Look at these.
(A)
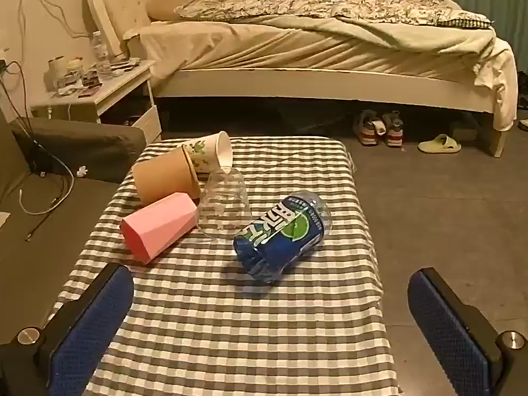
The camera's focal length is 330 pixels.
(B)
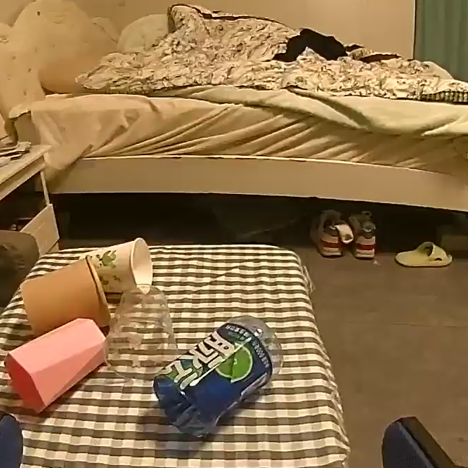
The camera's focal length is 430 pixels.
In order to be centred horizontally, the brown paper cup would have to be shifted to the right.
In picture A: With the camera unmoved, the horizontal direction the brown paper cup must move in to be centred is right.
